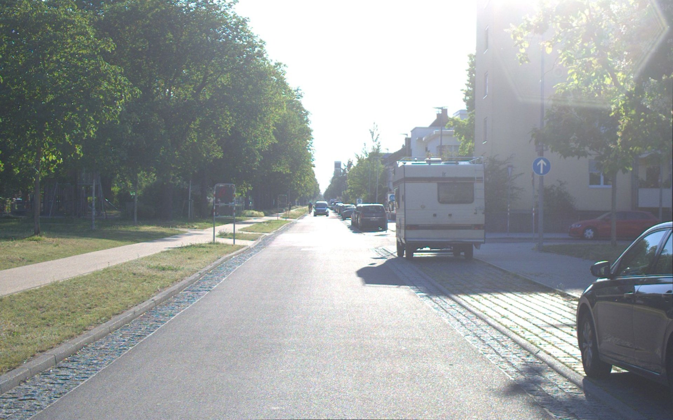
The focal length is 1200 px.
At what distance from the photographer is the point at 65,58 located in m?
37.3

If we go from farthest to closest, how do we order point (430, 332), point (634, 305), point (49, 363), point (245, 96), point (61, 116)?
1. point (245, 96)
2. point (61, 116)
3. point (430, 332)
4. point (49, 363)
5. point (634, 305)

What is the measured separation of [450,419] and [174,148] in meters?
49.2

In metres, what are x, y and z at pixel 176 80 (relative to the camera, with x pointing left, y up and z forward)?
(8.06, 6.37, 61.32)

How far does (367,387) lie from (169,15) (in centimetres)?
5383

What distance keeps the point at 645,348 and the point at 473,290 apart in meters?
13.5

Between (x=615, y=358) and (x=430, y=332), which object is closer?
(x=615, y=358)

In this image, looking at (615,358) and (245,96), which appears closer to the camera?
(615,358)

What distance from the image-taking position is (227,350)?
1271 cm

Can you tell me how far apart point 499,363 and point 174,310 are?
24.0 feet

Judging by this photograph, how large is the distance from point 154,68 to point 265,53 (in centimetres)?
677

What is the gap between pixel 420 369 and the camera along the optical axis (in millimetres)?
11277

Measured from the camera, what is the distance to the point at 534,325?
15836 millimetres

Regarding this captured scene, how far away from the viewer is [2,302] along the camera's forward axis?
54.0ft

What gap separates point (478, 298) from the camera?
2087 centimetres

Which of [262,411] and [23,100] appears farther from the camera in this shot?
[23,100]

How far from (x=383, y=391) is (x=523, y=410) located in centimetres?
122

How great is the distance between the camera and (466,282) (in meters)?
24.6

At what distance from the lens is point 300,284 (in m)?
23.7

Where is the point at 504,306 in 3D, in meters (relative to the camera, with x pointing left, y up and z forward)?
(-2.71, -1.59, 19.13)

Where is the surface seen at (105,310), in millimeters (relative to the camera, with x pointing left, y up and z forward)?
(3218, -1464, 16884)

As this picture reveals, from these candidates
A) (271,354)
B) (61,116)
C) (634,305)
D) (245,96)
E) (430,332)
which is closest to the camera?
(634,305)

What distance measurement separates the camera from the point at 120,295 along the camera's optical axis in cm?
1945
